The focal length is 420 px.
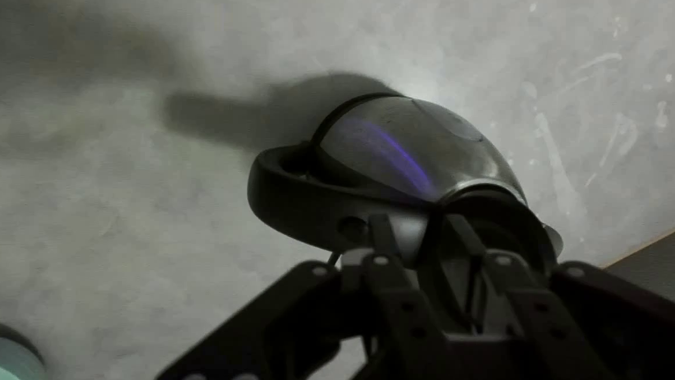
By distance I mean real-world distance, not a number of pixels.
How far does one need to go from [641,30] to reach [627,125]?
110mm

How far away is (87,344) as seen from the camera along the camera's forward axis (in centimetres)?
47.1

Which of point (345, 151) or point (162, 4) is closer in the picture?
point (345, 151)

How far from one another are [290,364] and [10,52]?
42.0 centimetres

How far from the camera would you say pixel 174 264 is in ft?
1.517

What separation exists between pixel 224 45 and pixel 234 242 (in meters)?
0.205

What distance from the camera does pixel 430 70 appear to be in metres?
0.452

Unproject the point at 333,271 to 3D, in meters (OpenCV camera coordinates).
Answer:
(-0.001, 0.023, 0.120)

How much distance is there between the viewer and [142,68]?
15.82 inches

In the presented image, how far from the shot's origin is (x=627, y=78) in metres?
0.500

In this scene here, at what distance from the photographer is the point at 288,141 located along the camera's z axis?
0.446 metres

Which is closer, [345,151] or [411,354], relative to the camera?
[411,354]

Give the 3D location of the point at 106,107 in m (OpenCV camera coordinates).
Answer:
(-0.219, -0.078, 0.406)

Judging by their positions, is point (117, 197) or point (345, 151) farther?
point (117, 197)

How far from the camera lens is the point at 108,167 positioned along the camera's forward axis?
422mm

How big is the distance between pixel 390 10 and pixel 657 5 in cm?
31.8

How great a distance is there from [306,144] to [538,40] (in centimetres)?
28.8

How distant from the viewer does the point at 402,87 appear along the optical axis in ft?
1.483

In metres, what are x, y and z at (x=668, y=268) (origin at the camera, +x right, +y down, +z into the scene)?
(0.444, 0.105, 0.559)

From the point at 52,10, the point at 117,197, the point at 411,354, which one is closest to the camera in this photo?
the point at 411,354

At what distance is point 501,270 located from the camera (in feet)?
0.403

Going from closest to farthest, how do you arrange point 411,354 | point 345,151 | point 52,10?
1. point 411,354
2. point 345,151
3. point 52,10

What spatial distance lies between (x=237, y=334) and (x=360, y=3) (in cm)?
39.3
